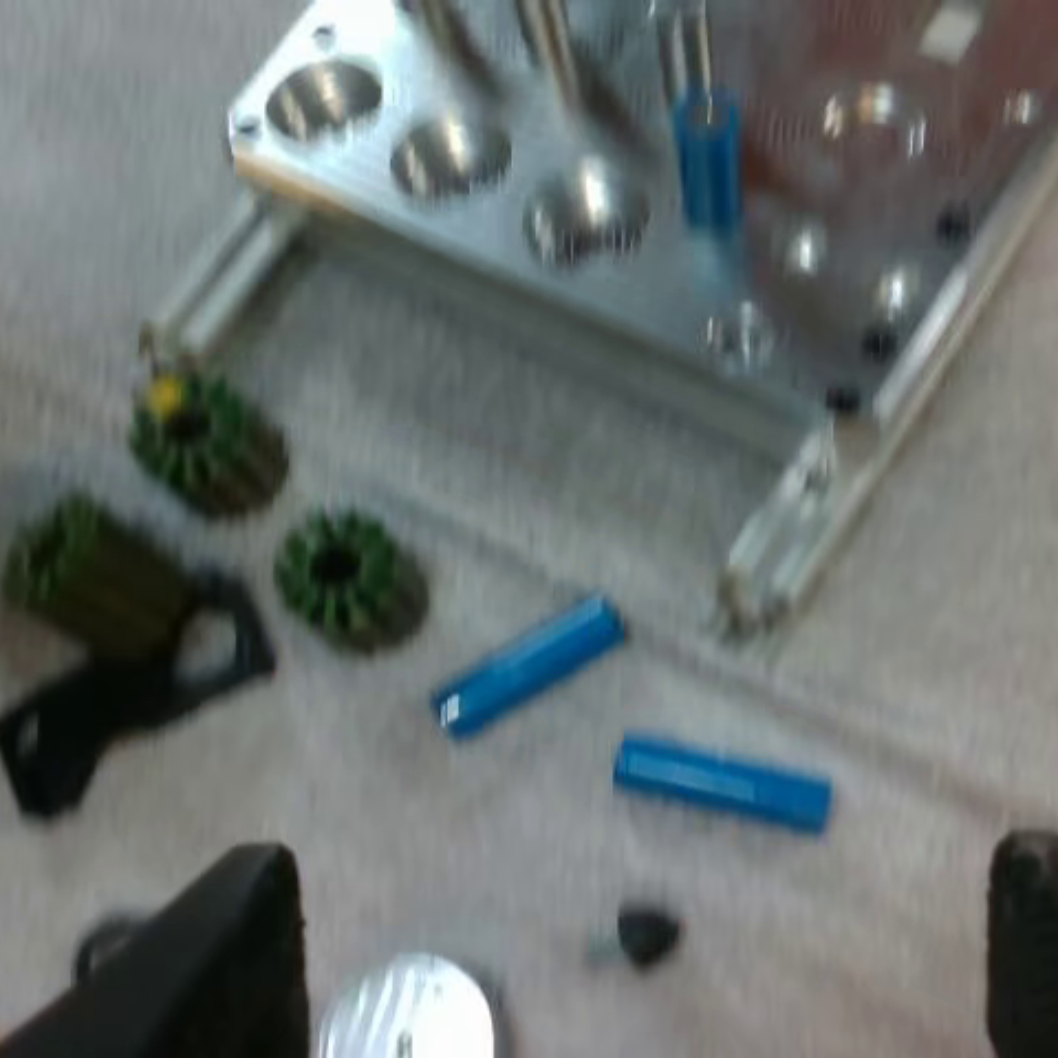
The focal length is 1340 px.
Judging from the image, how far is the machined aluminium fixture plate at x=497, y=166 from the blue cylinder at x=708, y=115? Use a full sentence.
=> The Euclidean distance from the machined aluminium fixture plate at x=497, y=166 to the blue cylinder at x=708, y=115 measures 8.7 centimetres.
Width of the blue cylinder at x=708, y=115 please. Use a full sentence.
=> The physical width of the blue cylinder at x=708, y=115 comes out to 1.7 centimetres.
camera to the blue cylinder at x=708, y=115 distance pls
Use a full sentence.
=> From the lens, the blue cylinder at x=708, y=115 is about 37.8 centimetres away.
